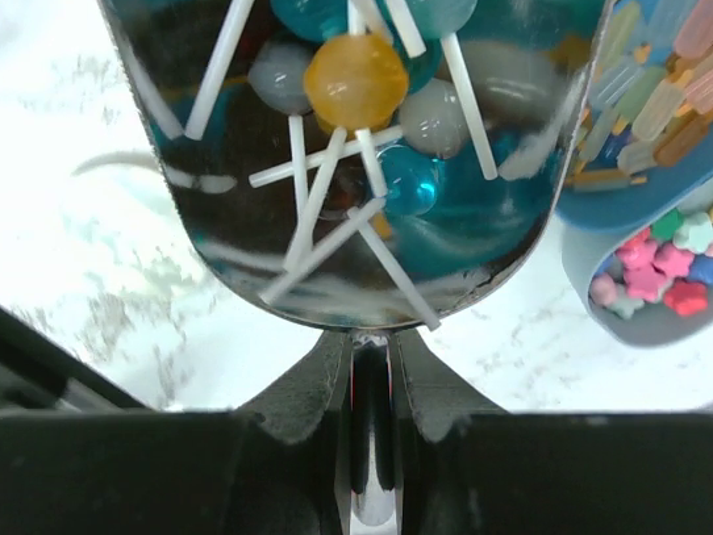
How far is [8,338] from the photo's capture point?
1.079 ft

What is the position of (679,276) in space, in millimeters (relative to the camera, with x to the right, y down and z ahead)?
(199, 6, 307)

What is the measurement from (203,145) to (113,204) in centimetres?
20.8

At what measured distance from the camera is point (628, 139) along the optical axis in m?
0.250

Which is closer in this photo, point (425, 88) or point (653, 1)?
point (425, 88)

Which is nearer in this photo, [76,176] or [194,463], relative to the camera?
[194,463]

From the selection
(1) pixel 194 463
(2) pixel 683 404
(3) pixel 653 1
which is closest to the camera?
(1) pixel 194 463

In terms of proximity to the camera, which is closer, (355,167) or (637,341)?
(355,167)

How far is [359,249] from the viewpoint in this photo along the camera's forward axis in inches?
3.39

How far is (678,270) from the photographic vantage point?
0.298 meters

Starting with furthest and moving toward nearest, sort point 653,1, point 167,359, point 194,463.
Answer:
point 167,359 > point 653,1 > point 194,463

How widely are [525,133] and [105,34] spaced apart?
8.28 inches

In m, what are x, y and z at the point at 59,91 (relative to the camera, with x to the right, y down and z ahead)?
(-0.133, -0.079, 0.233)

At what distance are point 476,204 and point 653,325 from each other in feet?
0.927

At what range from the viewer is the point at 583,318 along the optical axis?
1.142 ft

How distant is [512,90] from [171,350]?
311 mm

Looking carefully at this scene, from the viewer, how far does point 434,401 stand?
8.2cm

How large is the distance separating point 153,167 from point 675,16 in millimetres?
252

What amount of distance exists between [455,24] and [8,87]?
0.781ft

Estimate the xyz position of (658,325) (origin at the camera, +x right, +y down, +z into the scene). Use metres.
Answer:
(0.187, 0.036, 0.309)

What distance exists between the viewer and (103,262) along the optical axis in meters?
0.282

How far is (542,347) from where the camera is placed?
36.3 centimetres

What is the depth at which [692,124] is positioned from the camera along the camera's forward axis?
0.774ft
